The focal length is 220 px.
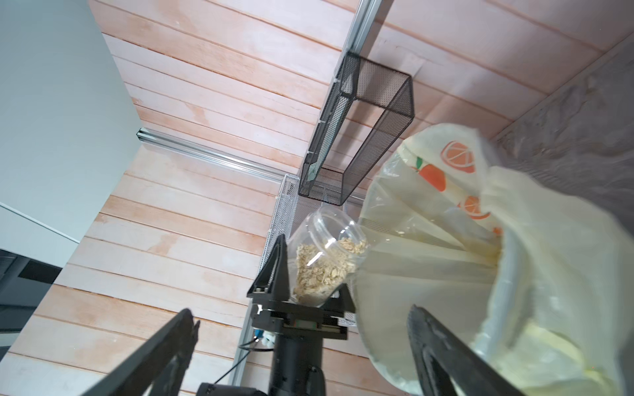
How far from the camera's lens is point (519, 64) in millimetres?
401

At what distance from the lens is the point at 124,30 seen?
51.3 centimetres

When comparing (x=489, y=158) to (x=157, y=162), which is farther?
(x=157, y=162)

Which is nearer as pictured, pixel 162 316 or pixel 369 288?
pixel 369 288

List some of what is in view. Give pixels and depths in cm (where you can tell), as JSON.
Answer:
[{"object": "small clear round plastic jar", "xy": [326, 240]}, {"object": "pale flaky oatmeal", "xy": [317, 271], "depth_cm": 23.0}]

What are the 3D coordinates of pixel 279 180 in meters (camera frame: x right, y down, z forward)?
(-0.090, -0.051, 0.800)

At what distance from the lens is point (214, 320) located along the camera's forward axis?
23.20 inches

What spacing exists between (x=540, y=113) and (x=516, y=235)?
0.45m

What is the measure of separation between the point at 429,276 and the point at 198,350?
563 millimetres

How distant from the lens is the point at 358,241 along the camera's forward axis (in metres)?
0.24

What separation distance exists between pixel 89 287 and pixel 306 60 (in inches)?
29.73

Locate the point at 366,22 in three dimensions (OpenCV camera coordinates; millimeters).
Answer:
(103, -267, 365)

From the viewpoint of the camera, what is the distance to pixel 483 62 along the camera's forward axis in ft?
1.35

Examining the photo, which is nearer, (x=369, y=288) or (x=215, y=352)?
(x=369, y=288)

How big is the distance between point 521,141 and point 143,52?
0.86 m

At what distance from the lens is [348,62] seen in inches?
15.94

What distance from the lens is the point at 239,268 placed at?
0.66m

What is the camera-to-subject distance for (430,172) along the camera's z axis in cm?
31.2
